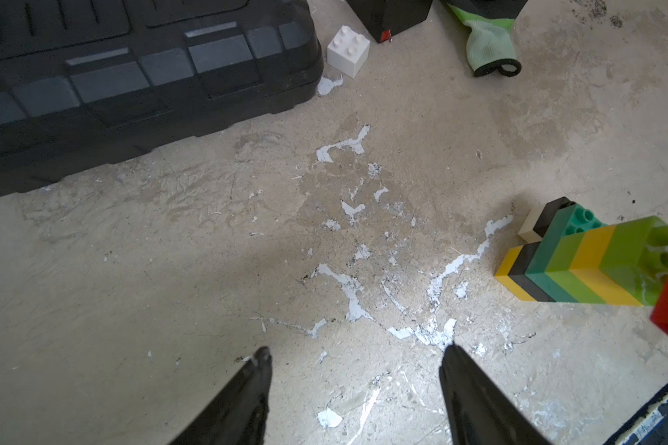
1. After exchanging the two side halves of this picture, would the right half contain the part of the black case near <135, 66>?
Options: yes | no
yes
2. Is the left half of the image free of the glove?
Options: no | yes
yes
